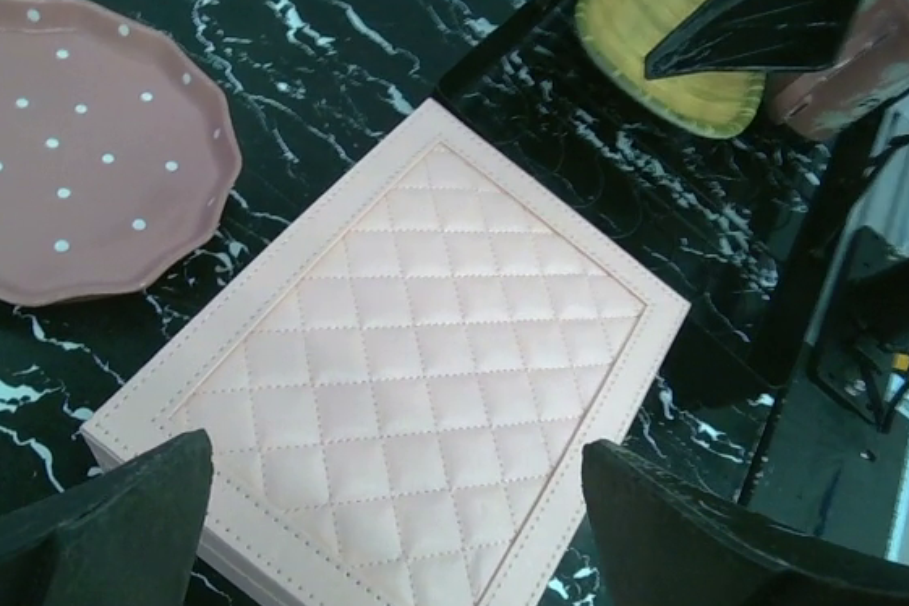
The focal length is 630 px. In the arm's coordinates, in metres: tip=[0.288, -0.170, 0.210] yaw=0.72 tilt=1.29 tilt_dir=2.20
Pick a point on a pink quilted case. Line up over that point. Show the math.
Pink quilted case: at (399, 383)
Going straight down, the gripper lands at: (322, 520)
Offset right in the image ≈ 0.028 m
Offset up in the image ≈ 0.058 m
Image right, in the arm's axes = (cos(yaw), sin(yaw)) = (cos(0.72), sin(0.72)) = (0.752, 0.659)
Image up, in the arm's axes = (-sin(yaw), cos(yaw)) = (-0.659, 0.752)
Move = offset right × image right + offset up × image up = 0.028 × (0.752, 0.659) + 0.058 × (-0.659, 0.752) = (-0.017, 0.062) m
Target = tip + move = (0.288, -0.170) + (-0.017, 0.062) = (0.271, -0.108) m
Length of the move = √((-0.017)² + 0.062²) = 0.064 m
Lined up to begin with (within 0.02 m)? 0.064 ≥ 0.02, so no
